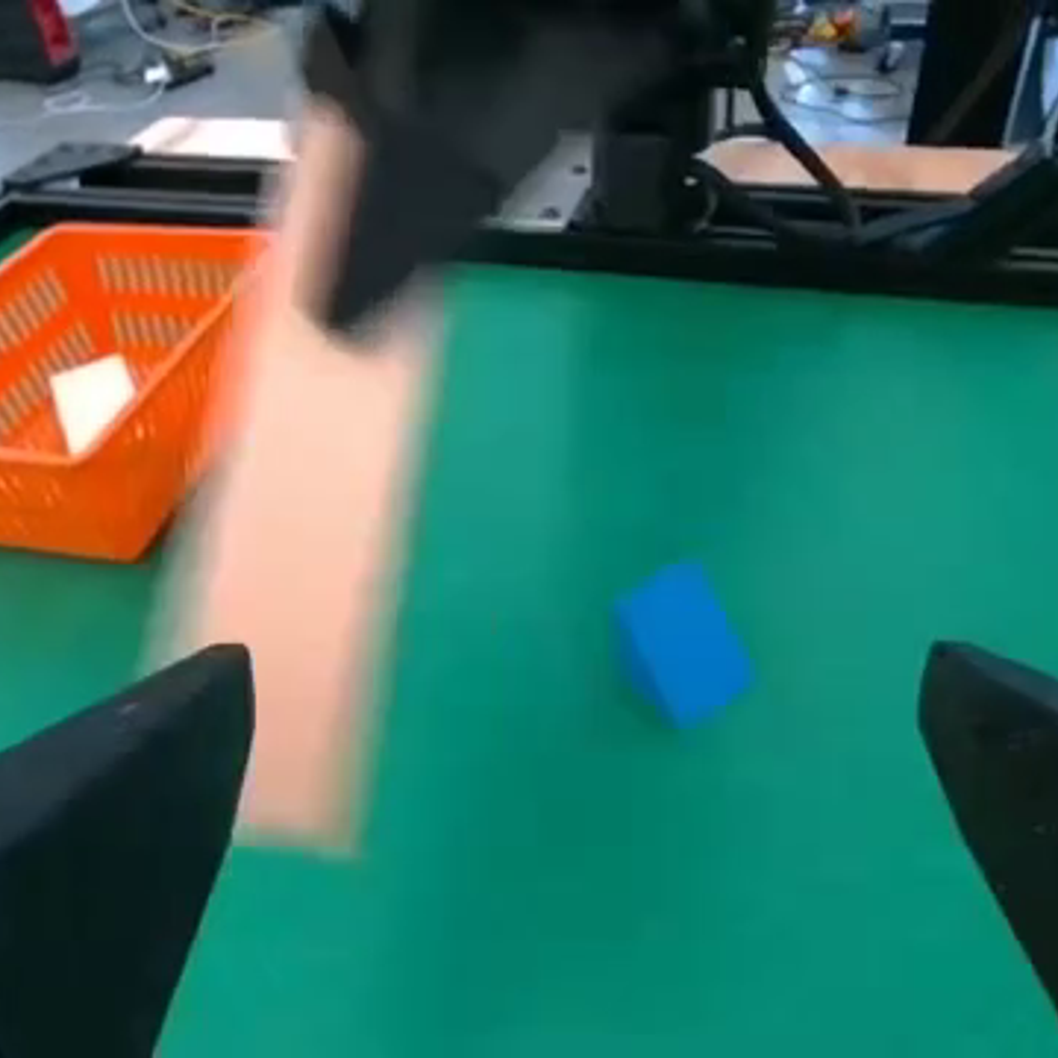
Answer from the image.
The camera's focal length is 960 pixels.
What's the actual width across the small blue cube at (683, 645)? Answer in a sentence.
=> From the image, the width of the small blue cube at (683, 645) is estimated at 31 millimetres.
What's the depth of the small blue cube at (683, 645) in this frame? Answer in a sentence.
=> The depth of the small blue cube at (683, 645) is 262 millimetres.
